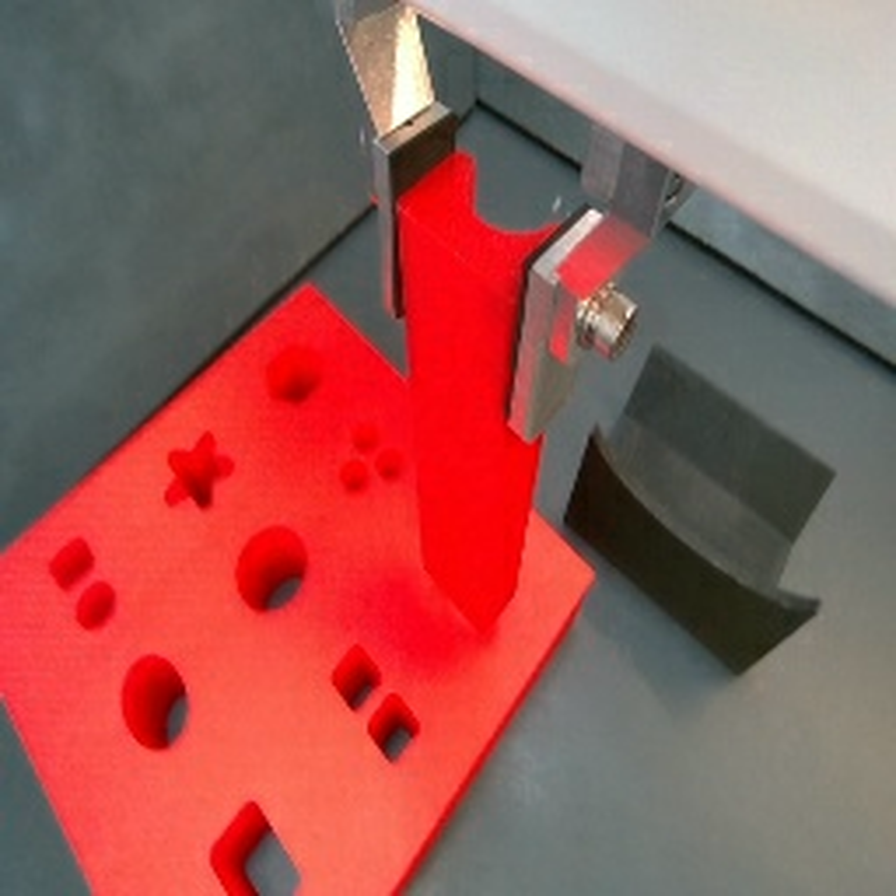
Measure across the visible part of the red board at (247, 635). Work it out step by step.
Actual size ≈ 22.8 cm
Opposite edges: (93, 477), (435, 828)
Size in the image = sqrt((435 - 93)^2 + (828 - 477)^2) = 490 px
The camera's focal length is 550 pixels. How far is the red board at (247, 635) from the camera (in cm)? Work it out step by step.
Distance from the camera = focal length * actual size / size in the image = 550 * 22.8 / 490 = 25.6 cm
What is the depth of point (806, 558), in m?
0.336
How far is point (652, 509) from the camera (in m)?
0.284
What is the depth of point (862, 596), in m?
0.325
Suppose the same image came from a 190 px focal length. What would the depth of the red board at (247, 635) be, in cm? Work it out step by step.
Distance from the camera = focal length * actual size / size in the image = 190 * 22.8 / 490 = 8.8 cm
